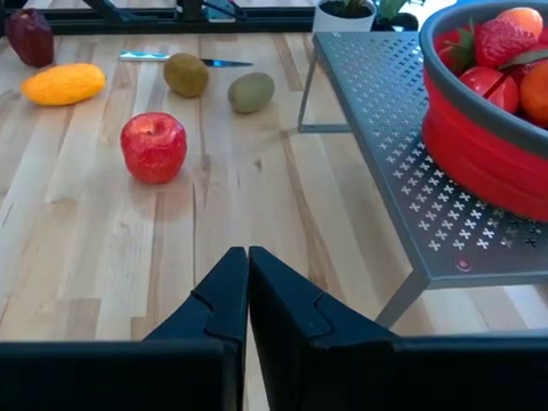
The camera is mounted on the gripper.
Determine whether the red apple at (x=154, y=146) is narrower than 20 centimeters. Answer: yes
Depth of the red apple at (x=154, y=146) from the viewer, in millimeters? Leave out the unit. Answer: 399
